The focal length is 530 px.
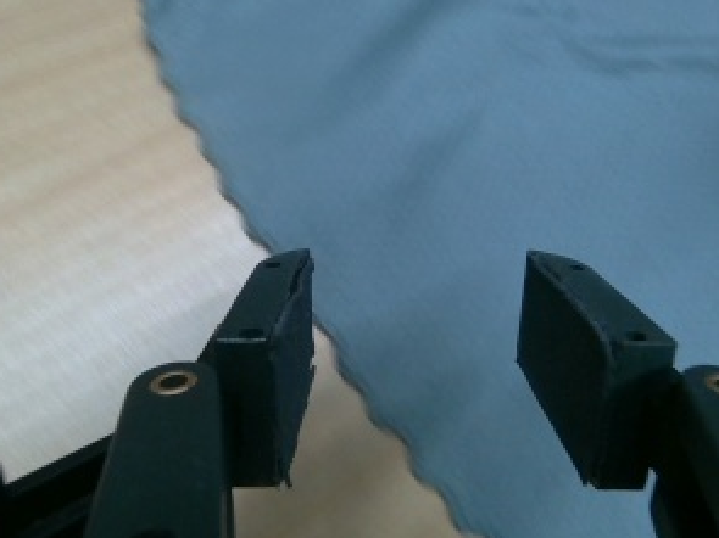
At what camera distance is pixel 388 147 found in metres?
0.149

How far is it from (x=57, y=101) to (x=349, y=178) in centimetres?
8.2

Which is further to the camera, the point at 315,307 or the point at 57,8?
the point at 57,8

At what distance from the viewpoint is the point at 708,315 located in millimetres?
139

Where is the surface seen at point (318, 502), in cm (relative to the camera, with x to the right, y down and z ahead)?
(-0.9, 4.8, 11.0)

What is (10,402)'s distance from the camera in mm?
110

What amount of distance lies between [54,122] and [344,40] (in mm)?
86

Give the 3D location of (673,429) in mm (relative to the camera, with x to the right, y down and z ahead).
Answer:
(40, 20, 66)

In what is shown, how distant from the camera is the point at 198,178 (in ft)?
0.451

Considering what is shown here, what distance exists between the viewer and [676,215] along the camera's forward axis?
15.2 centimetres

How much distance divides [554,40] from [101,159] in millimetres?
147

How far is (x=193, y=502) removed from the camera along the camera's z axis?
1.96 inches

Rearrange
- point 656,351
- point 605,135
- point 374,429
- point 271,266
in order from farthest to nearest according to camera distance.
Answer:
1. point 605,135
2. point 374,429
3. point 271,266
4. point 656,351

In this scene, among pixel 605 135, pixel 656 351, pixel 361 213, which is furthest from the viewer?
pixel 605 135

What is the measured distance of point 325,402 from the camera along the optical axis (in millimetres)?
118

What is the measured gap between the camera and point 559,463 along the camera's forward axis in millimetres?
119

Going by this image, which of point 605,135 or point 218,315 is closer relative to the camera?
point 218,315

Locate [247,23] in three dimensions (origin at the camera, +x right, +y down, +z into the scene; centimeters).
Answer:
(-3.5, -7.6, 16.2)

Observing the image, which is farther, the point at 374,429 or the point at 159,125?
the point at 159,125

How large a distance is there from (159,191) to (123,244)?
17 millimetres

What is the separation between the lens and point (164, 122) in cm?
14.4

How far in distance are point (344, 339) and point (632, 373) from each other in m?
0.068

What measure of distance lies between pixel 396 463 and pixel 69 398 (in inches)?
2.79
